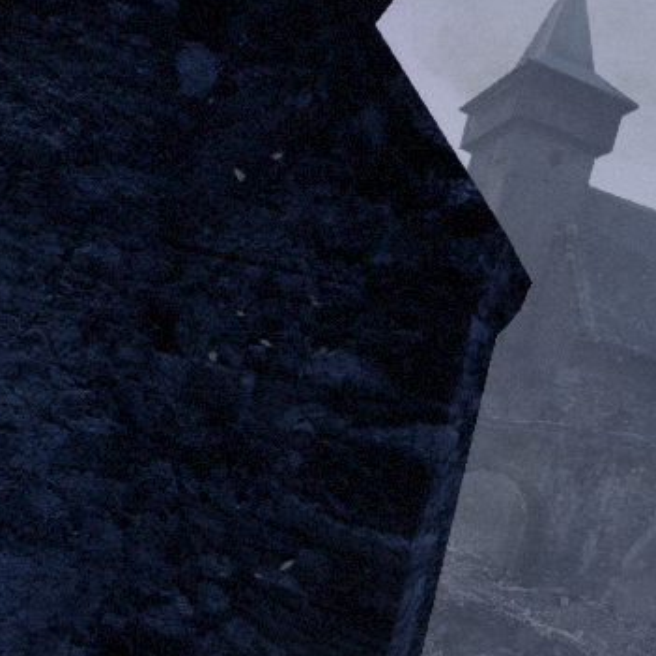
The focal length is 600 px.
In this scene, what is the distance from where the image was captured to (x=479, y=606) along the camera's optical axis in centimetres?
1088

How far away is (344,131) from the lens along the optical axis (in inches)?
97.4

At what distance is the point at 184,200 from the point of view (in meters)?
2.76

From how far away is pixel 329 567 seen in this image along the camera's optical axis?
7.35ft

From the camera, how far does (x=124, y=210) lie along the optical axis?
2.74m

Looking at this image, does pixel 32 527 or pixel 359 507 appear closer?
pixel 359 507

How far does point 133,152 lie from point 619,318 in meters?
19.8

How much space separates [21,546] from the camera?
261 cm

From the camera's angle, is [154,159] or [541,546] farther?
[541,546]

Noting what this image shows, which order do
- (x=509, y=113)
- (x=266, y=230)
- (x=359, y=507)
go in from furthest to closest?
(x=509, y=113), (x=266, y=230), (x=359, y=507)

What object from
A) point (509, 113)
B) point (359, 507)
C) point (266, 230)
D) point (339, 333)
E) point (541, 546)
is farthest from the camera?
point (509, 113)

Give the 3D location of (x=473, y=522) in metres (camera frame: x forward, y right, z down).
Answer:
(20.51, 5.09, 6.88)

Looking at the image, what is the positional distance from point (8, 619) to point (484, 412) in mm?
19413

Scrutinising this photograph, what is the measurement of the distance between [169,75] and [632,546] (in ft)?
52.1

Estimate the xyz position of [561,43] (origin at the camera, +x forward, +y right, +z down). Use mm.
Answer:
(22511, 7984, -9584)

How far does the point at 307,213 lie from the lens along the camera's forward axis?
8.14 feet

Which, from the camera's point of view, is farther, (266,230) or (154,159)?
(154,159)

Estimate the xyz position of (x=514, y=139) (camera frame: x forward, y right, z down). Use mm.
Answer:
(21168, 6143, -6088)

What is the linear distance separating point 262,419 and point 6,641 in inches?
65.4

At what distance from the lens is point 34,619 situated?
2.62 metres

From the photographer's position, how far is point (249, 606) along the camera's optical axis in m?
2.36

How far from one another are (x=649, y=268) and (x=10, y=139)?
2325 cm

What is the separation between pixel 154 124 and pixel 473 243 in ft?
5.07
